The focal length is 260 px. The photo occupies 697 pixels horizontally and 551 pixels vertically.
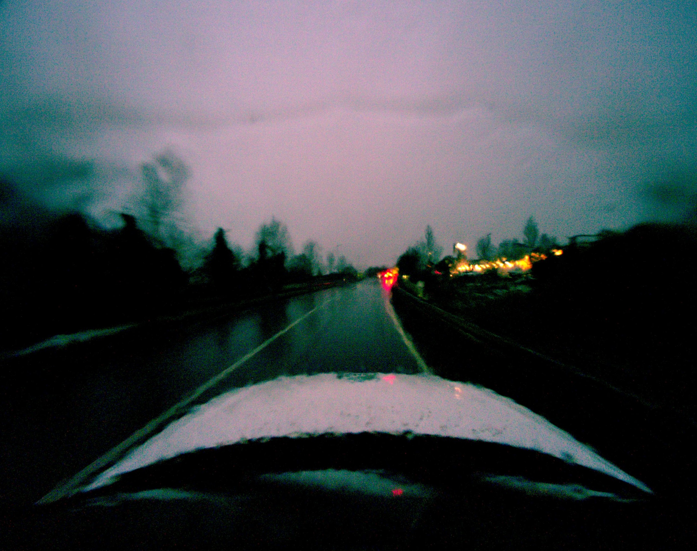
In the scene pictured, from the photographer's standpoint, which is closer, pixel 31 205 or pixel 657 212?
pixel 657 212

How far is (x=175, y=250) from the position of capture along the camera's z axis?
1273cm

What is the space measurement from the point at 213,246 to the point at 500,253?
55.9m

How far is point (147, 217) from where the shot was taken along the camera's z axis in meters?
11.9

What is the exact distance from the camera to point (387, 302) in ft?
46.2

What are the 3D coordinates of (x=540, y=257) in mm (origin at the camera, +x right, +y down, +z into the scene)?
(23851, -2129, 33271)

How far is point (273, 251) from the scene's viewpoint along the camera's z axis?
26788mm

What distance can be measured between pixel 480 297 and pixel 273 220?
2073 cm

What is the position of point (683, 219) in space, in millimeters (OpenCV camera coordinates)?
(8951, -1455, 7067)

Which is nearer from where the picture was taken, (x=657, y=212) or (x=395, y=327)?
(x=395, y=327)

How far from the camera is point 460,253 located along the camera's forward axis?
61.8 m

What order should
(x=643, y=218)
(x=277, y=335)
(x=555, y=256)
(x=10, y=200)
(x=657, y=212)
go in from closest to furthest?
1. (x=277, y=335)
2. (x=657, y=212)
3. (x=643, y=218)
4. (x=10, y=200)
5. (x=555, y=256)

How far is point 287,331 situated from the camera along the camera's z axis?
286 inches

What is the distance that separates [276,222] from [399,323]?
21.9 meters

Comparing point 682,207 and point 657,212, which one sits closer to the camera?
point 682,207

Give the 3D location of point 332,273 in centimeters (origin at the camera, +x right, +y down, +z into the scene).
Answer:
(-460, -18, 5674)

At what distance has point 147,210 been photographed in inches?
462

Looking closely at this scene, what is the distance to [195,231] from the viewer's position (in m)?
13.1

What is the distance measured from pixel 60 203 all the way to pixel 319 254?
92.1 ft

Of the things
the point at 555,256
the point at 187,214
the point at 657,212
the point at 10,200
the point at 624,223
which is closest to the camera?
the point at 657,212

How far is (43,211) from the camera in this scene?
21.8 m

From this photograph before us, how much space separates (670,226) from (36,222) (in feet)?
125

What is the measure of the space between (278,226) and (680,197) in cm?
2544
